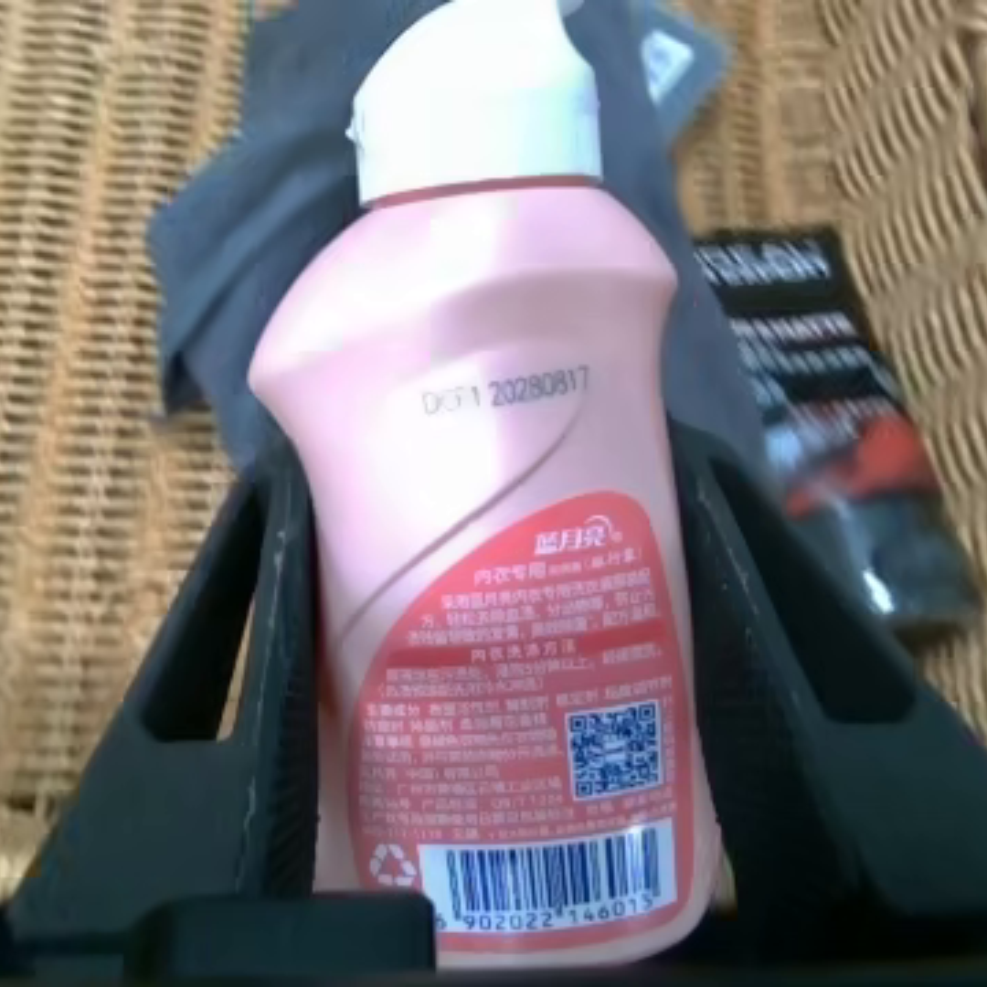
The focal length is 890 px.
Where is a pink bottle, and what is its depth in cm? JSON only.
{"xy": [459, 379], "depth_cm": 9.4}
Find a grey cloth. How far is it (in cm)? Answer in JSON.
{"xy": [261, 206], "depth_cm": 19.8}
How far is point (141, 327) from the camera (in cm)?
24.4
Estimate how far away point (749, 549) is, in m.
0.101
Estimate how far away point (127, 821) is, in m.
0.070
